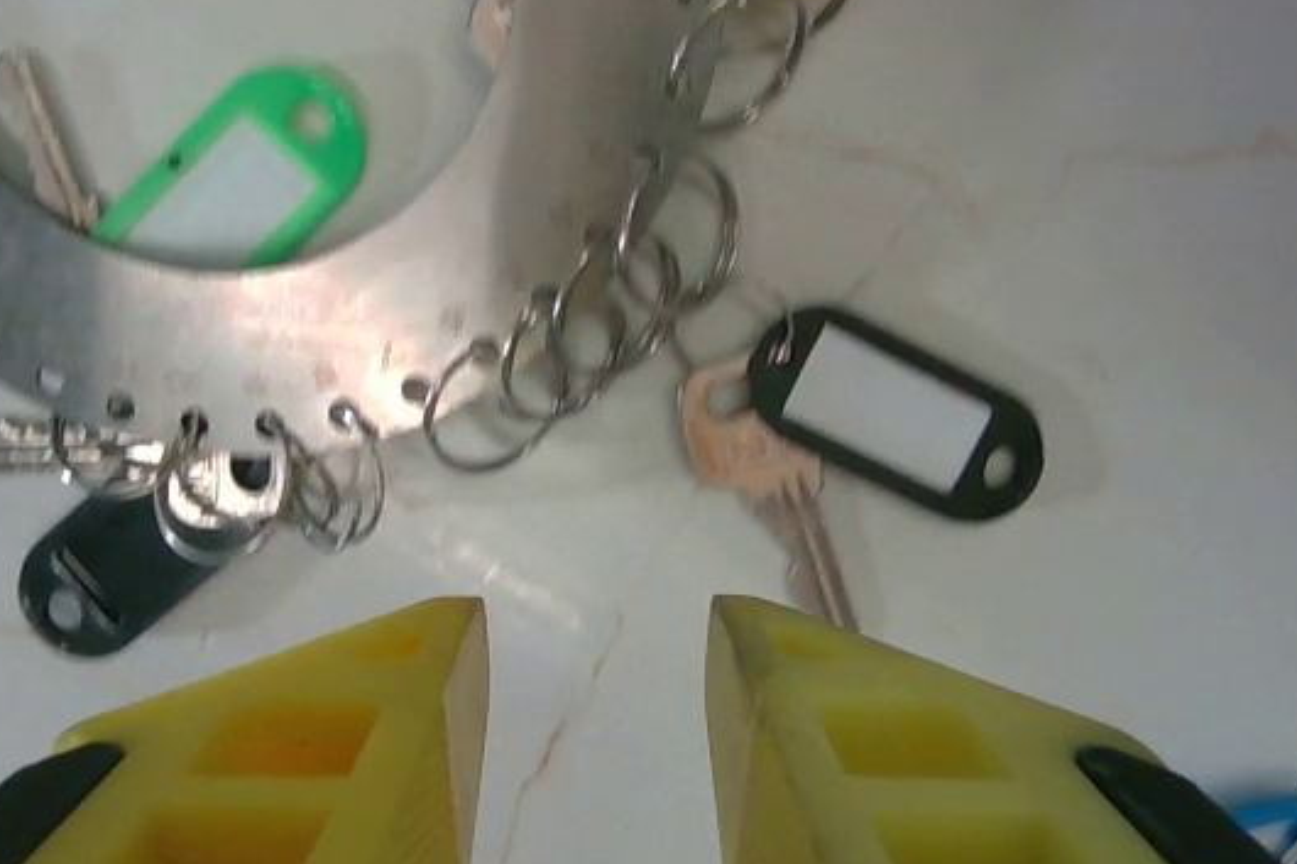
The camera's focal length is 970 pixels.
estimated 3D distance, the black-framed tag at (874, 405) to the green tag at (272, 160):
9.6 cm
the black-framed tag at (874, 405) width estimate:
2.1 cm
the black-framed tag at (874, 405) long side:
4.8 cm
length (the green tag at (272, 160)):
3.7 cm
the green tag at (272, 160) width (real):
2.2 cm
the key at (732, 454) camera depth:
14.7 cm
